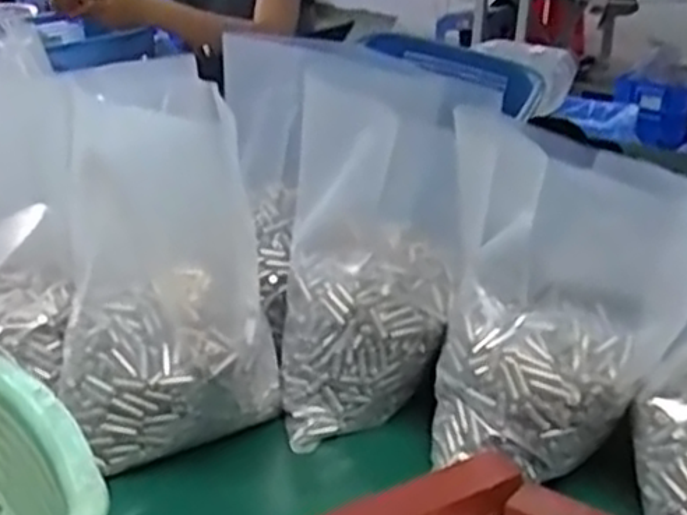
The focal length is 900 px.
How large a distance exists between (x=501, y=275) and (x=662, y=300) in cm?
9.2

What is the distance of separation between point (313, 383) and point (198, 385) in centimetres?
8.7

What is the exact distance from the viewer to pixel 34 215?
0.564 metres

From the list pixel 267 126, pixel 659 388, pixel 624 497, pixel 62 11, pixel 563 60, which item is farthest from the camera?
pixel 62 11

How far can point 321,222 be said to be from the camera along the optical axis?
0.581 meters

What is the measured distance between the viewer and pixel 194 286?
587 mm

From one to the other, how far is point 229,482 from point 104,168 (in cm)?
20.7

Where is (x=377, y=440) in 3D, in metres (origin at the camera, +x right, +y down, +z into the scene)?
(0.022, 0.119, 0.585)

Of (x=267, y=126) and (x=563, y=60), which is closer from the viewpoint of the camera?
(x=267, y=126)

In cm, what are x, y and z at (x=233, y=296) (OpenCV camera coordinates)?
(-6.7, 2.4, 55.3)

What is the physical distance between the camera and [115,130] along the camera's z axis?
51.5 centimetres

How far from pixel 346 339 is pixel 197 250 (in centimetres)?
10.7

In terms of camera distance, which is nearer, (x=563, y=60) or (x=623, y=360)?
(x=623, y=360)

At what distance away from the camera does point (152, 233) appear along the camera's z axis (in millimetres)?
551

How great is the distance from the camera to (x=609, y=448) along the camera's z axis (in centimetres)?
54.5

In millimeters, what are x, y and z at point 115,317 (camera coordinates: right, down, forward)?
(-137, 36, 540)

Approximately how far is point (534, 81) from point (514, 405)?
47.7cm

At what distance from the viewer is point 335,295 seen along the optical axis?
568 millimetres

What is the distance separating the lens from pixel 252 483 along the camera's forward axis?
56.4cm

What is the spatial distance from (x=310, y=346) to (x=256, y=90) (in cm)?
19.4

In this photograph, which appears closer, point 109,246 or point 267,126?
point 109,246

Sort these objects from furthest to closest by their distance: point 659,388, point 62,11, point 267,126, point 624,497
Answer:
point 62,11 → point 267,126 → point 624,497 → point 659,388

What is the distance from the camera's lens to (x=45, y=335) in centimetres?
56.7
